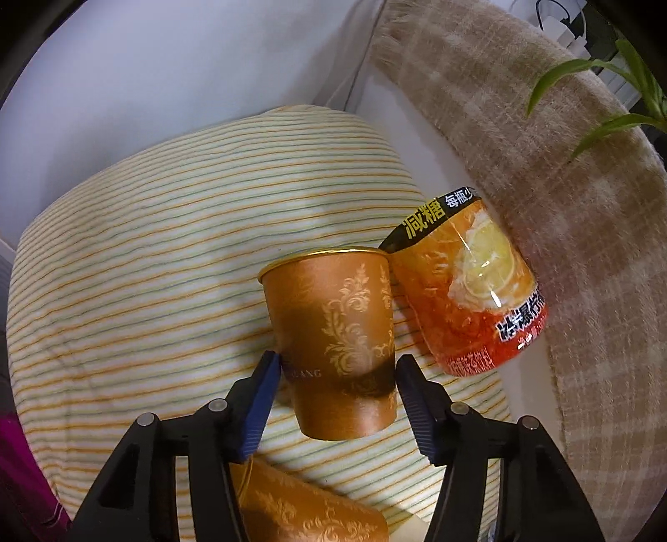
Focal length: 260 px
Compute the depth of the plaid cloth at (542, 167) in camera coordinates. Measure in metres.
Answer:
0.093 m
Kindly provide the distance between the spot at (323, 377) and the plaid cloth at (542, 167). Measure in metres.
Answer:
0.150 m
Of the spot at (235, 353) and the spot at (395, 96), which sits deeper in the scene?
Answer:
The spot at (395, 96)
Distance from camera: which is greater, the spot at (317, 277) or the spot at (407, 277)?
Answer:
The spot at (407, 277)
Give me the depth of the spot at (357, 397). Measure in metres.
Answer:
0.093 m
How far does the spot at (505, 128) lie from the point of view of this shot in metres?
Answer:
0.105 m
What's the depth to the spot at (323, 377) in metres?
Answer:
0.094 m
